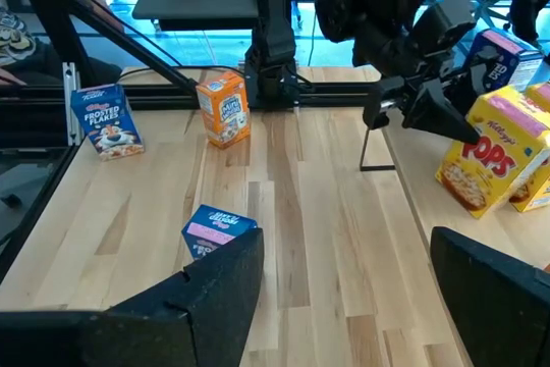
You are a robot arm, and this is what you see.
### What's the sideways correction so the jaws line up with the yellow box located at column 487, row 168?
My estimate is 15.8 centimeters right.

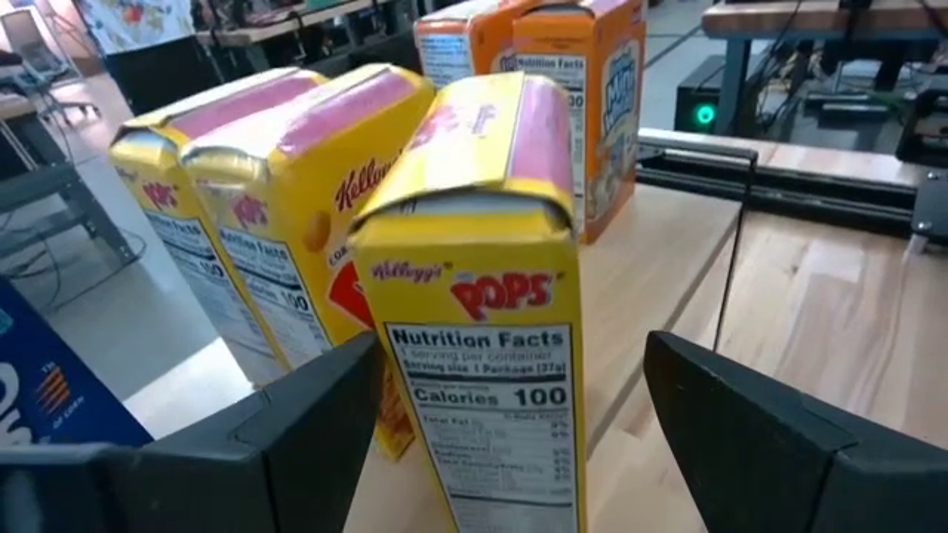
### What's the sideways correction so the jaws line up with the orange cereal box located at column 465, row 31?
My estimate is 1.6 centimeters left.

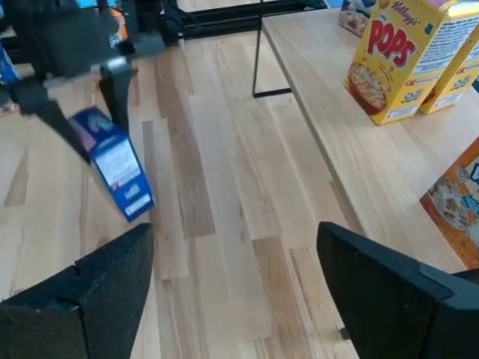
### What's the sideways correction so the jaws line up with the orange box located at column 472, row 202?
My estimate is 18.1 centimeters right.

